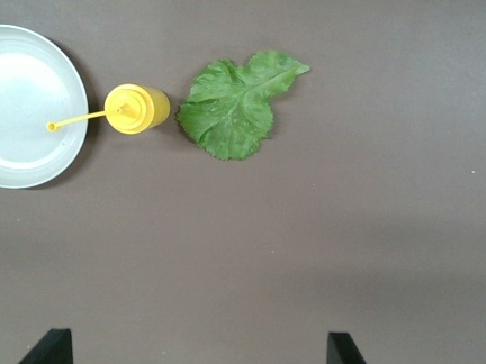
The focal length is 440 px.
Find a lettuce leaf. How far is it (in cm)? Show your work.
Position in the image: (225, 115)
Edges: (204, 148), (266, 51)
Span in the image = √((266 - 204)² + (148 - 51)²) = 115 px
Actual span ≈ 14.3 cm
Depth = focal length · actual span / span in the image = 440 · 14.3 / 115 = 54.7 cm
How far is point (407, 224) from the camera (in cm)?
58.2
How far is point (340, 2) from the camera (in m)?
0.531
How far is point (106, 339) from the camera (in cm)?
61.4
